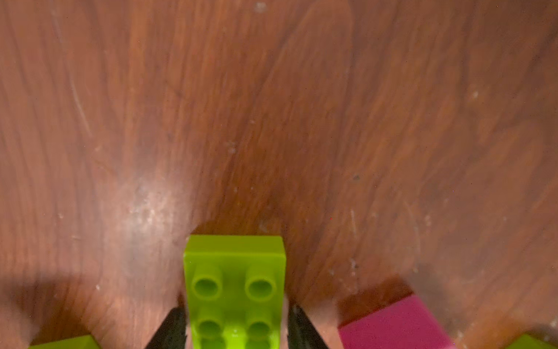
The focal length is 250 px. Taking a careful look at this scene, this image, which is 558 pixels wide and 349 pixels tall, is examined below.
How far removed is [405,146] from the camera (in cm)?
7.8

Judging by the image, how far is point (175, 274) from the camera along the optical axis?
8.4 centimetres

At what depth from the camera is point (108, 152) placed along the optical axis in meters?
0.067

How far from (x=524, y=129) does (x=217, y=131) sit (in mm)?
86

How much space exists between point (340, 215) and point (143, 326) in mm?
88

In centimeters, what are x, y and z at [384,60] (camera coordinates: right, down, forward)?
(2.6, -2.7, 6.9)

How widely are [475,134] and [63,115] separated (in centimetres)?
11.7

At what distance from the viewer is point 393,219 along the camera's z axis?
0.087m

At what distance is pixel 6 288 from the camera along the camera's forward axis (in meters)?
0.078

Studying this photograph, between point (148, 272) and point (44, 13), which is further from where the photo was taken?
point (148, 272)

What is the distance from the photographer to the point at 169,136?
6.8 cm

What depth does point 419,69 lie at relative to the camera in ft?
0.234

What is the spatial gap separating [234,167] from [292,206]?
0.87 inches

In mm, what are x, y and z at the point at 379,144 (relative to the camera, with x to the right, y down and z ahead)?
(28, -8, 77)

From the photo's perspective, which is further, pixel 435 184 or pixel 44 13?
pixel 435 184

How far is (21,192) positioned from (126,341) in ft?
0.226

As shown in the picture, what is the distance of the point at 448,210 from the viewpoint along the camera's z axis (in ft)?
0.288

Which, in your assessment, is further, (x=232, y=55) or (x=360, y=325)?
(x=360, y=325)

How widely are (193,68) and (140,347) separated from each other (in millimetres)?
107

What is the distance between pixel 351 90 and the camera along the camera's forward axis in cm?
7.1

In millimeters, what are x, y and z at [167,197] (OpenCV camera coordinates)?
(-36, 7, 74)
